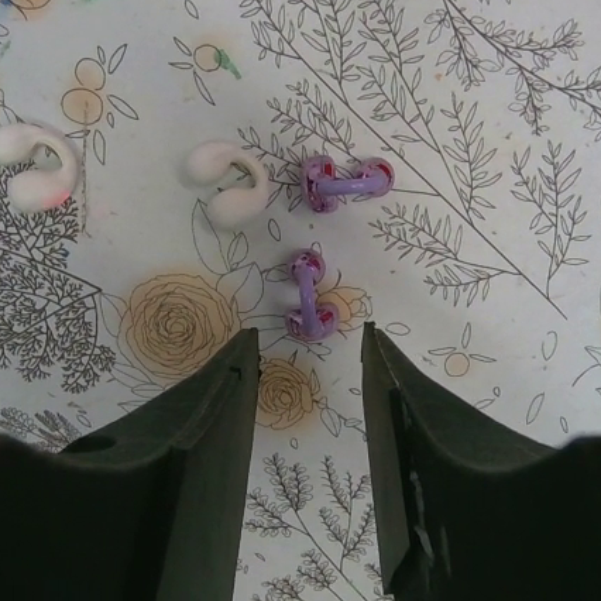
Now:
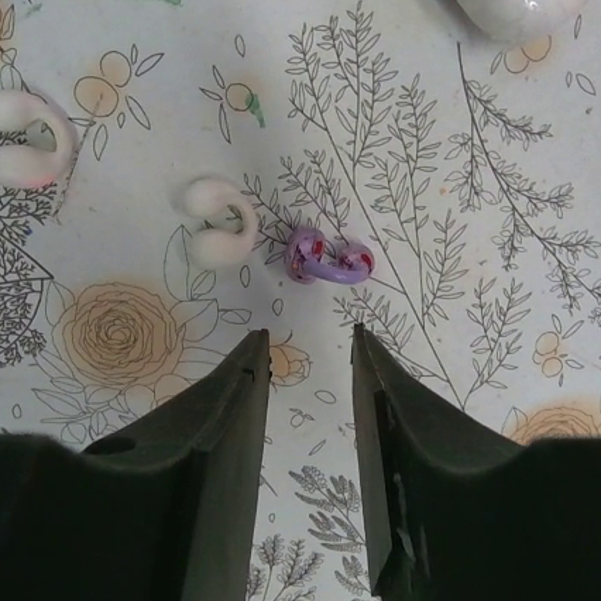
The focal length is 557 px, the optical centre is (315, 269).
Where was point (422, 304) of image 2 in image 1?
[461, 200]
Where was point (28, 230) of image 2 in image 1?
[66, 252]
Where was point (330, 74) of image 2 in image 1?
[284, 2]
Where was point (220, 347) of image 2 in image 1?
[274, 310]
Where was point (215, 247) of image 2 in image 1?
[233, 208]
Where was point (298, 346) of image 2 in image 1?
[351, 284]
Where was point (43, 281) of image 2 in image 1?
[93, 296]
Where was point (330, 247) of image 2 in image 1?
[346, 172]
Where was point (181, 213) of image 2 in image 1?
[192, 188]
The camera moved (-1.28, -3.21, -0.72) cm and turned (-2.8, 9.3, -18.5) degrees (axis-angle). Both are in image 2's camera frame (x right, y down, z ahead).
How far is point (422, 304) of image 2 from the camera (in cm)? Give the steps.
In image 1: (461, 200)
Lens distortion: small
With the camera's turn undone = (461, 200) rotated by (2.8, -9.3, 18.5) degrees = (388, 210)
Shift in y = 210 - 304 = -94 px
Pixels from centre = 210 - 269 = -59 px
Depth = (focal length · move down - pixels from centre · move ahead) / shift = (557 · (-3.21) - (-59) · (-0.72)) / (-94) = (-1787.97 - 42.48) / (-94) = -1830.45 / (-94) = 19.5 cm
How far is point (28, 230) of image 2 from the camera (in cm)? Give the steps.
In image 1: (66, 252)
Lens distortion: small
With the camera's turn undone = (66, 252) rotated by (2.8, -9.3, 18.5) degrees = (-27, 121)
Shift in y = 121 - 230 = -109 px
Pixels from centre = 121 - 269 = -148 px
Depth = (focal length · move down - pixels from centre · move ahead) / shift = (557 · (-3.21) - (-148) · (-0.72)) / (-109) = (-1787.97 - 106.56) / (-109) = -1894.53 / (-109) = 17.4 cm
